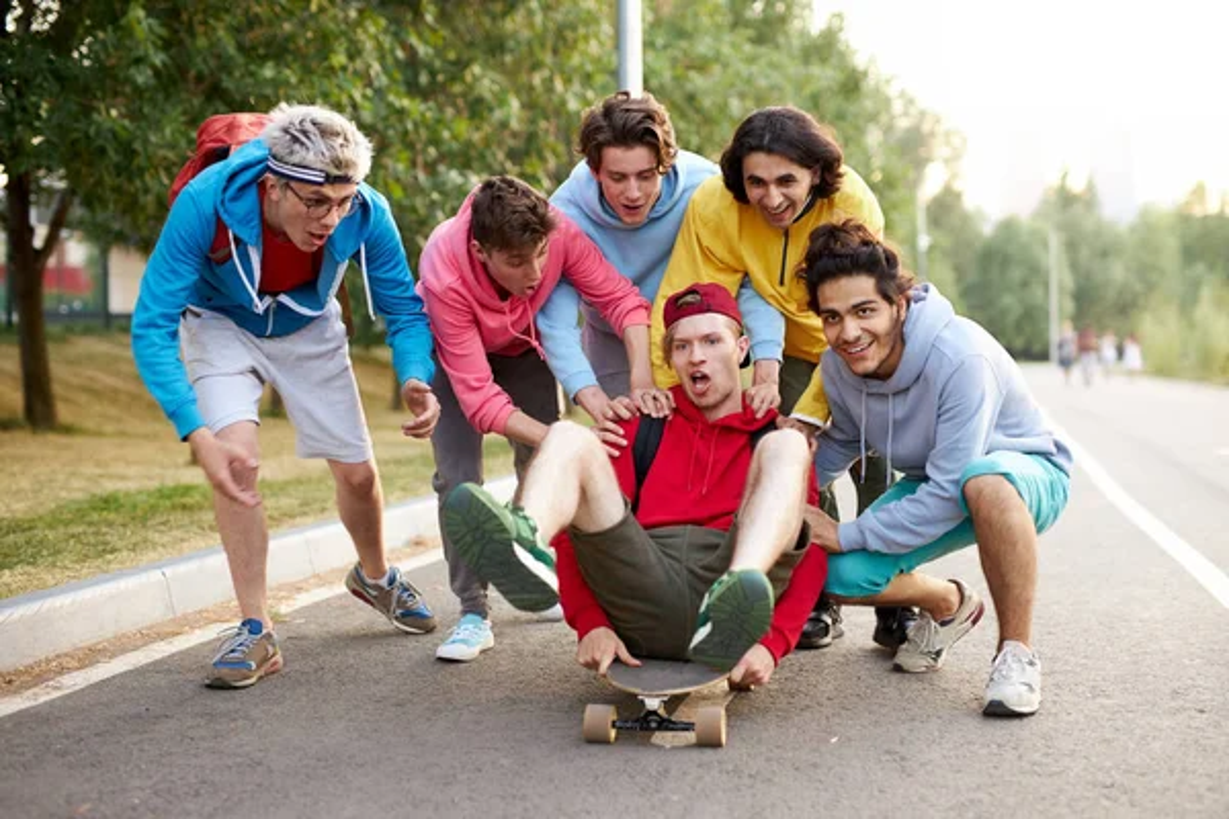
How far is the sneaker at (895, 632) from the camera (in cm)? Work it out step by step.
Edges: (895, 606), (895, 653)
Real size parallel to the image plane ~ 16.7 cm
Size in pixels = 653 - 606 = 47 px
Focal length ~ 1530 px
Depth = focal length * real size / size in pixels = 1530 * 16.7 / 47 = 543.6 cm
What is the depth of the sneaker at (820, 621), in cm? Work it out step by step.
Edges: (828, 596), (799, 650)
Real size parallel to the image plane ~ 22.3 cm
Size in pixels = sqrt((828 - 799)**2 + (650 - 596)**2) = 61 px
Depth = focal length * real size / size in pixels = 1530 * 22.3 / 61 = 559.3 cm
